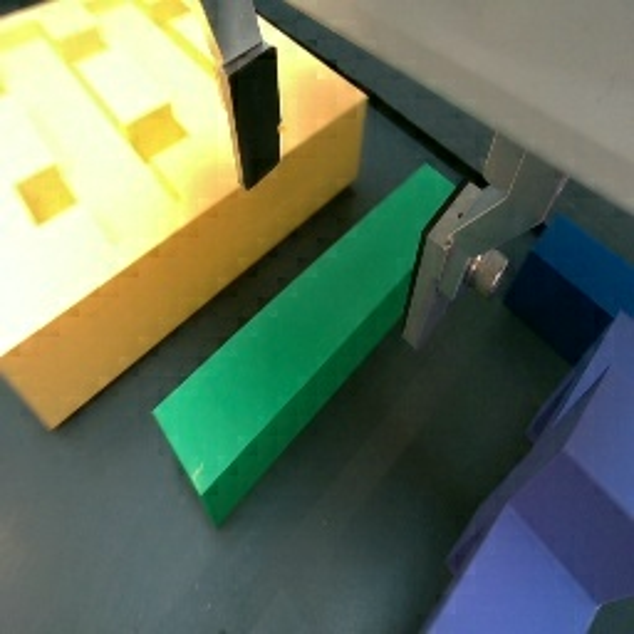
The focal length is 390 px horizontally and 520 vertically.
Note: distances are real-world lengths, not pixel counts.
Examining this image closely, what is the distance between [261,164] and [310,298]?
58 millimetres

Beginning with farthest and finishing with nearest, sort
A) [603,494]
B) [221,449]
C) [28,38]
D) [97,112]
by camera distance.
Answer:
[28,38] → [97,112] → [221,449] → [603,494]

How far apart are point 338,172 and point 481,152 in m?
0.12

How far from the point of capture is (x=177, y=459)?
0.19 meters

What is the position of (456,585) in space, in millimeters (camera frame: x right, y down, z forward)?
(43, 59, 112)

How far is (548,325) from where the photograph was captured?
0.756ft

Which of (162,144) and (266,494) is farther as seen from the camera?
(162,144)

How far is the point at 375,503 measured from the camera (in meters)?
0.19

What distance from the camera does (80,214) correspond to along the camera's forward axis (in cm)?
19.4

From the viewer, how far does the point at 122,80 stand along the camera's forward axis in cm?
25.1

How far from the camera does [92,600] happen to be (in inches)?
6.44

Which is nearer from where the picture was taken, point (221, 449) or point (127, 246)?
point (221, 449)

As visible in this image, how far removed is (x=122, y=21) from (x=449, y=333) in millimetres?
298

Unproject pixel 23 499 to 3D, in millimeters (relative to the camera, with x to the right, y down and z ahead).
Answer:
(-136, 65, 181)

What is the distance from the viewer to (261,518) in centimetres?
18.2

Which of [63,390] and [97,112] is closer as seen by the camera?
[63,390]

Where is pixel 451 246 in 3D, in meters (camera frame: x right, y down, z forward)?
(0.038, -0.014, 0.103)

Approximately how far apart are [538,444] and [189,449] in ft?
0.44

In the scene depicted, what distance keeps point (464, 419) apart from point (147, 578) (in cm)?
16.7

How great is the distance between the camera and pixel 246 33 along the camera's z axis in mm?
138

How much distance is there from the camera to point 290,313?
0.19m

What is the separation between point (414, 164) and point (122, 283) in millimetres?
230

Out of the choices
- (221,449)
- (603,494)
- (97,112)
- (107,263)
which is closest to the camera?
(603,494)
